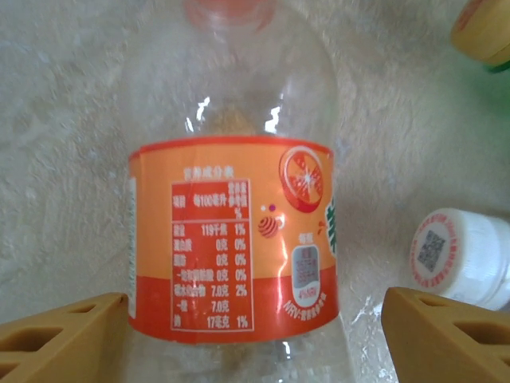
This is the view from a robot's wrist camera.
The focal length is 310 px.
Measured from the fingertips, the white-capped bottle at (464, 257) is 0.062 m away.
